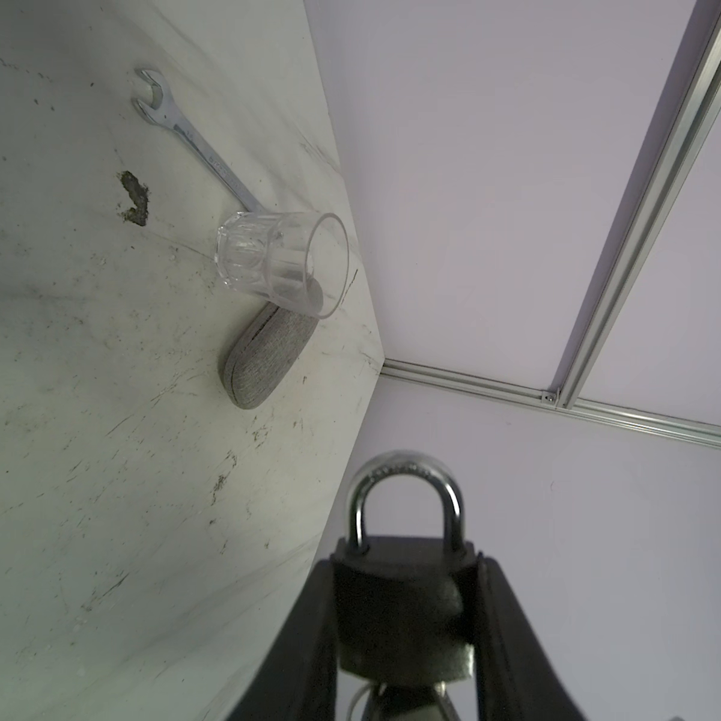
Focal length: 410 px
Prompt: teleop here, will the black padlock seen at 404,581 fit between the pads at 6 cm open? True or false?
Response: True

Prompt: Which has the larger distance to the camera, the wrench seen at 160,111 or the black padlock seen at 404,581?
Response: The wrench

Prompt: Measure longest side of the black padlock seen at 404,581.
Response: 5.1 cm

